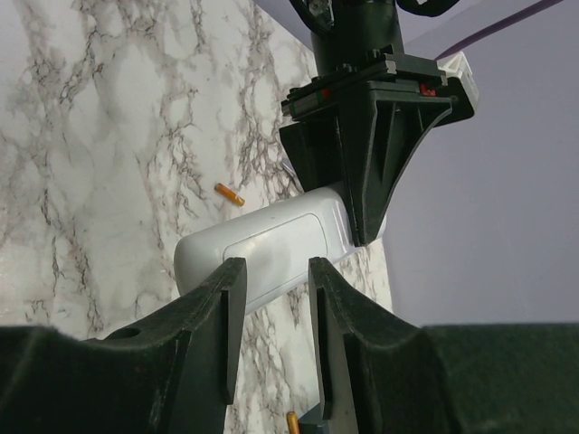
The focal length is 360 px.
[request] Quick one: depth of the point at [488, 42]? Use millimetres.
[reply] About 709mm.
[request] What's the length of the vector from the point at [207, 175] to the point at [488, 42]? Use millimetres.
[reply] About 646mm.
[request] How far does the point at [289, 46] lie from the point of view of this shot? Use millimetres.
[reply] About 676mm.
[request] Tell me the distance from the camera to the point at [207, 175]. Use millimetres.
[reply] About 431mm.
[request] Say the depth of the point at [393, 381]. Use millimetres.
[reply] About 41mm.
